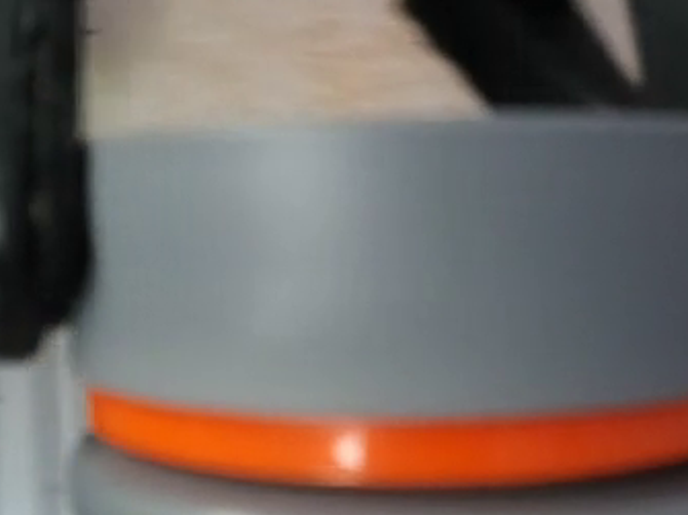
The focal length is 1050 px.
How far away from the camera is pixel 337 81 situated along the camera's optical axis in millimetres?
517

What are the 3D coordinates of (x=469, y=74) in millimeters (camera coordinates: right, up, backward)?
(17, 25, -139)

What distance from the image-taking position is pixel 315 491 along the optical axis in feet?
0.17

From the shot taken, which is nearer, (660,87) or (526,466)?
(526,466)

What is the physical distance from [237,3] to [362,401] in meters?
0.55

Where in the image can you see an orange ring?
(424, 442)

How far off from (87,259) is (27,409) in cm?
38.1

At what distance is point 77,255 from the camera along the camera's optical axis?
6.7 centimetres

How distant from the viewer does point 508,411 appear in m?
0.05

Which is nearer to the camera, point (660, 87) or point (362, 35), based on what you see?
point (660, 87)

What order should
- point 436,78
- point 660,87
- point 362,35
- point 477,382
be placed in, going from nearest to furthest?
point 477,382 < point 660,87 < point 436,78 < point 362,35

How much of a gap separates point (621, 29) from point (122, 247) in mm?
474

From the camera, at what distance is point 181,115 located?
52.5 centimetres

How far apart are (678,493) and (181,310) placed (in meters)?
0.03

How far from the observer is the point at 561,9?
13.5cm

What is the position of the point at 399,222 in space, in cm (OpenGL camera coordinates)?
(0.3, 0.2, -5.0)

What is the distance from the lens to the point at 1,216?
0.07 metres

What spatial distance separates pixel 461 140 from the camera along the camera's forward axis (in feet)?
0.17
